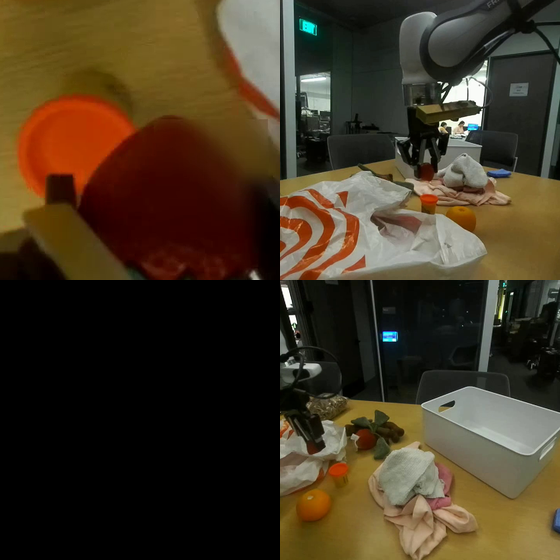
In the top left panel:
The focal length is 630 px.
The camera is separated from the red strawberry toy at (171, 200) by 5.7 inches.
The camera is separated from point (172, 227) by 5.6 inches.
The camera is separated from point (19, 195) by 13.0 inches.
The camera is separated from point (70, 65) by 11.7 inches.
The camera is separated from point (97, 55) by 11.6 inches.
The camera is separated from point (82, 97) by 11.0 inches.
